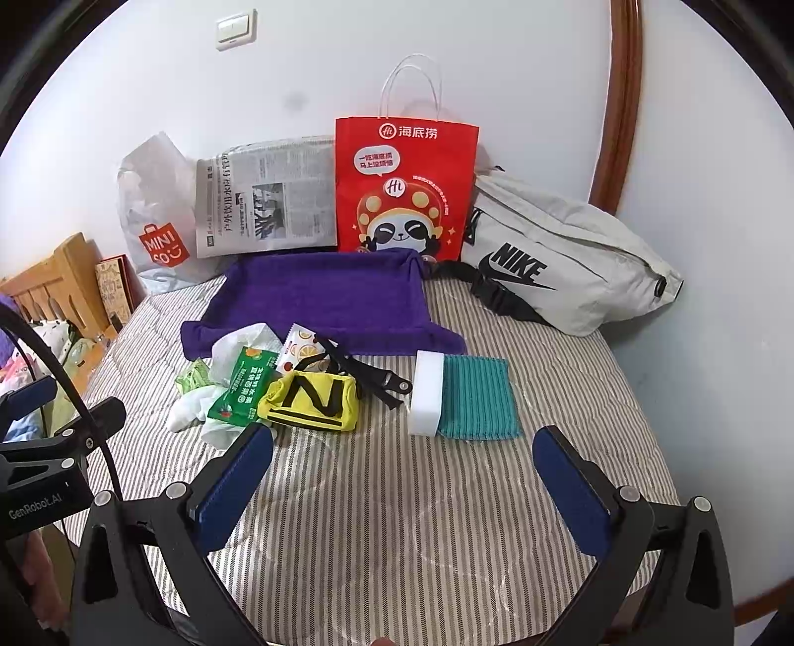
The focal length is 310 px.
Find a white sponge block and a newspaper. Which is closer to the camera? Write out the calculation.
White sponge block: pixel (428, 375), depth ≈ 31.2 cm
Newspaper: pixel (266, 196), depth ≈ 45.7 cm
Comparison: 31.2 < 45.7
Answer: white sponge block
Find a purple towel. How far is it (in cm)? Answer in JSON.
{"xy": [365, 301], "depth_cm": 47.3}
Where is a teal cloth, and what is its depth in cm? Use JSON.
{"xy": [478, 404], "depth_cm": 32.6}
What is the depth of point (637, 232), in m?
0.472
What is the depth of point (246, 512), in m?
0.234
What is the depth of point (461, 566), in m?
0.212
